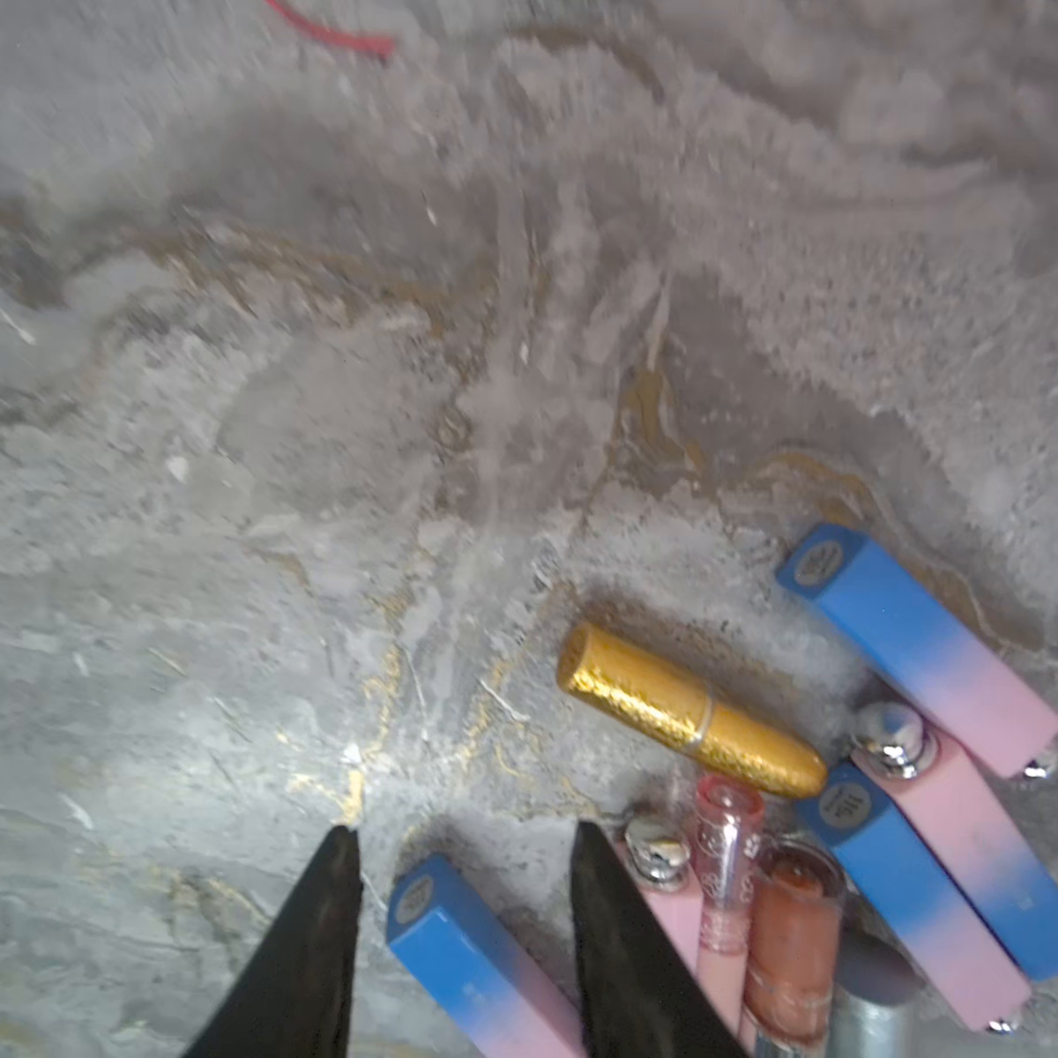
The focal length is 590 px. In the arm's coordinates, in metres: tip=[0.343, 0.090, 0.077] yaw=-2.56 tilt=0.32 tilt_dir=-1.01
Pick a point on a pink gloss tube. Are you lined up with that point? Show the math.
Pink gloss tube: pixel (728, 806)
Spot straight below the gripper: (472, 681)
Error right in the picture ≈ 0.068 m
Error up in the picture ≈ -0.028 m
Picture right, in the arm's axes = (cos(yaw), sin(yaw)) = (cos(-2.56), sin(-2.56)) = (-0.836, -0.549)
Picture up, in the arm's axes = (-sin(yaw), cos(yaw)) = (0.549, -0.836)
Move = error right × picture right + error up × picture up = 0.068 × (-0.836, -0.549) + (-0.028) × (0.549, -0.836) = (-0.072, -0.014) m
New position = tip + move = (0.343, 0.090) + (-0.072, -0.014) = (0.271, 0.076) m
Distance to move = √((-0.072)² + (-0.014)²) = 0.073 m
Lined up (within 0.02 m)? 0.073 ≥ 0.02, so no
